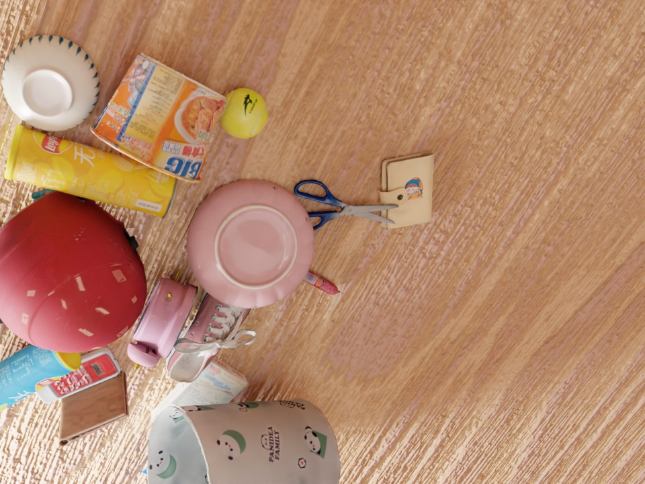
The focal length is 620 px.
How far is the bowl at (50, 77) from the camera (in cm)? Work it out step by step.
Edge pixels: (1, 83), (99, 83)
Actual size ≈ 11.9 cm
Apparent size = 99 - 1 = 98 px
Depth = focal length · actual size / apparent size = 620 · 11.9 / 98 = 75.3 cm
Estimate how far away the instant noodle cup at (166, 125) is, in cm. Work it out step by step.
Edge pixels: (113, 93), (212, 144)
Actual size ≈ 13.8 cm
Apparent size = √((212 - 113)² + (144 - 93)²) = 111 px
Depth = focal length · actual size / apparent size = 620 · 13.8 / 111 = 77.1 cm
